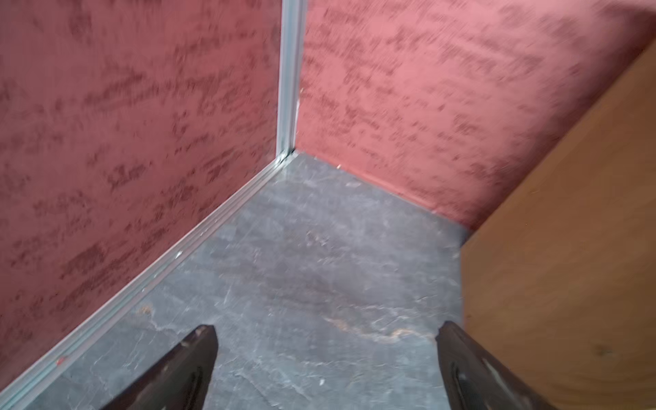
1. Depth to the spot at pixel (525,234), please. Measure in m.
0.289 m
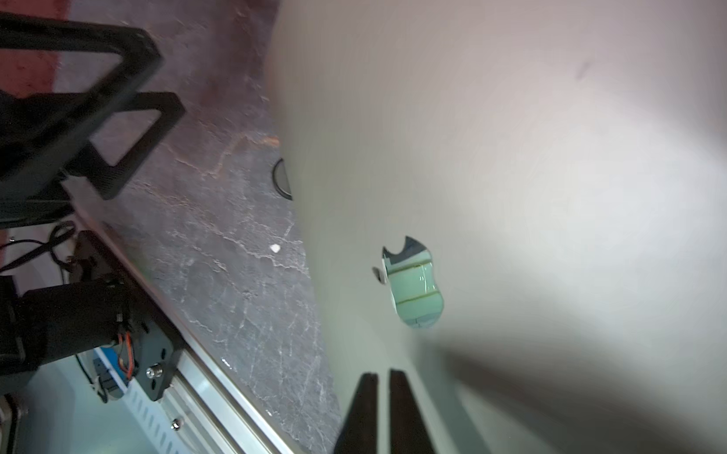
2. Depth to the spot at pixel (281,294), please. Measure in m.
0.231 m
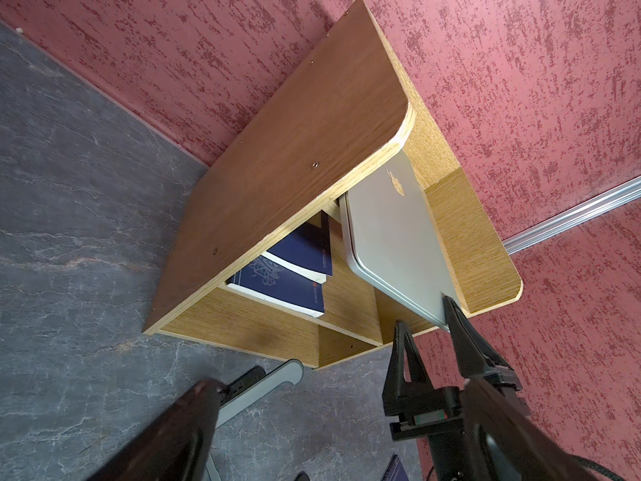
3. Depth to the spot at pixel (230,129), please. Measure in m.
0.554 m
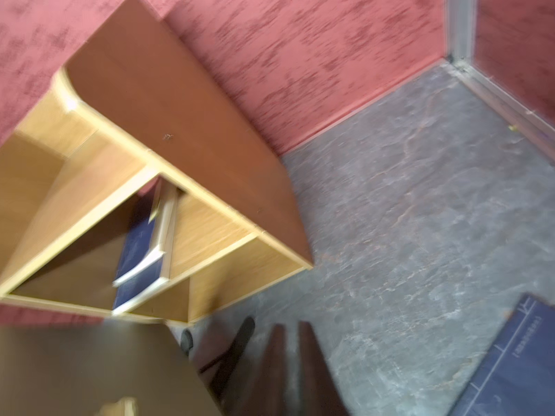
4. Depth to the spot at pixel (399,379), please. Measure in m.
0.301 m
